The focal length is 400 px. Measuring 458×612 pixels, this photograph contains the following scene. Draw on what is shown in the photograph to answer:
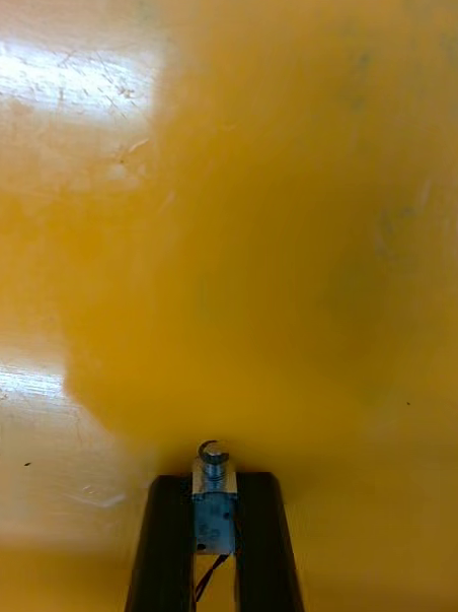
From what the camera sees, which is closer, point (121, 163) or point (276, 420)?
point (121, 163)

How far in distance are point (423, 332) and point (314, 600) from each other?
8.6 cm

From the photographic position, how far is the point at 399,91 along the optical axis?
6.6 centimetres

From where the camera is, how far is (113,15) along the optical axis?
6.0cm

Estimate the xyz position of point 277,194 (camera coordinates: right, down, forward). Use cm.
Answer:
(0.9, -2.0, 7.2)

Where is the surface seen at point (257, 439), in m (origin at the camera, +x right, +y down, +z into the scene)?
(0.007, 0.031, 0.092)

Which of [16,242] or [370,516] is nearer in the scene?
[16,242]

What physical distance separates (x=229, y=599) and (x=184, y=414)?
0.065 metres

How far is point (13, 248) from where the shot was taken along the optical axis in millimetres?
74

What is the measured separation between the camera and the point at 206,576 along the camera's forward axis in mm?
110

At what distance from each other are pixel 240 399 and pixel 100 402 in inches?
1.21

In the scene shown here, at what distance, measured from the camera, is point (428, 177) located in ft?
0.233

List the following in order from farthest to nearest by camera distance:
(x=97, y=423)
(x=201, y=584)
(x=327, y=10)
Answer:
(x=201, y=584) > (x=97, y=423) > (x=327, y=10)

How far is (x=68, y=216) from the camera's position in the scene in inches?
2.83

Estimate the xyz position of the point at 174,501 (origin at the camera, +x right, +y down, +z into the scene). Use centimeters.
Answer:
(-1.2, 4.4, 9.0)

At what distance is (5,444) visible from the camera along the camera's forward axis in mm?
91

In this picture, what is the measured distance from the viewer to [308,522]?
0.336 feet

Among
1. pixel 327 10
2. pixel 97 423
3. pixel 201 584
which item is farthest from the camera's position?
pixel 201 584

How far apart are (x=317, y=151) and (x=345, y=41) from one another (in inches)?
0.67

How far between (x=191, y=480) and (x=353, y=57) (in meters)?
0.092

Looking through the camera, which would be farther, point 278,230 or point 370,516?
point 370,516

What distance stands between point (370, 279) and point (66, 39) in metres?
0.067

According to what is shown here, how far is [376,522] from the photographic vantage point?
10.3 cm
